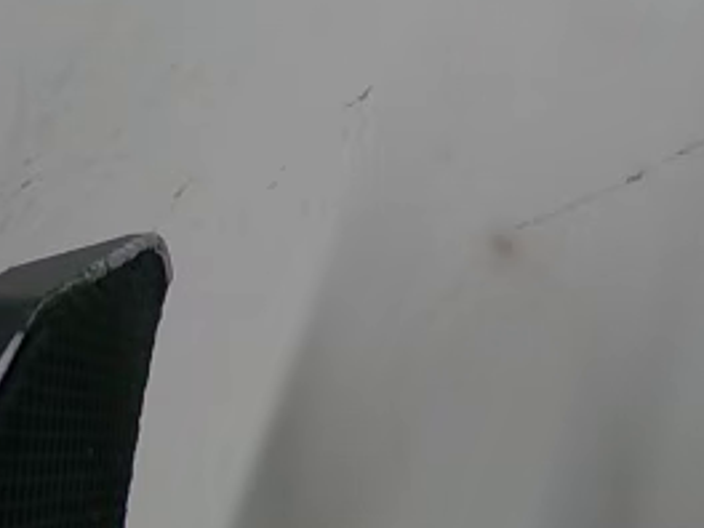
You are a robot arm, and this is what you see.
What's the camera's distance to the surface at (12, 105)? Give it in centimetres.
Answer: 18.9
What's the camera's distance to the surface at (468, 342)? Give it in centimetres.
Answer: 15.6
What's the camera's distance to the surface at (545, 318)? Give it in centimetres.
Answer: 15.5
